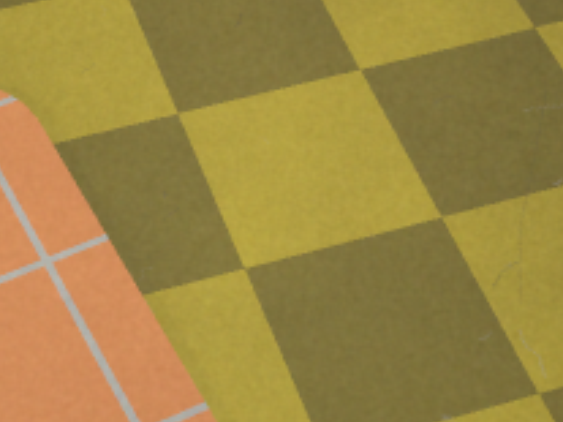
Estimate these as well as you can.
Question: Need depth of the spot at (267, 379) from the camera. [centimetres]
Answer: roughly 18.0 cm

Question: Is the spot at (447, 66) more in the foreground than the spot at (270, 412)? Answer yes or no.
Answer: no

Question: How far back from the lens is the spot at (39, 221) (centimetres)?
Answer: roughly 19.0 cm

Question: How far is the spot at (164, 159) away from the spot at (447, 66) (centimetres)?
Answer: roughly 5.0 cm

Question: distance from camera to the spot at (164, 159) (centimetres)?
Answer: roughly 20.1 cm

Question: So how far is the spot at (267, 379) from the spot at (270, 412) (centimetres)?
Answer: roughly 0.5 cm

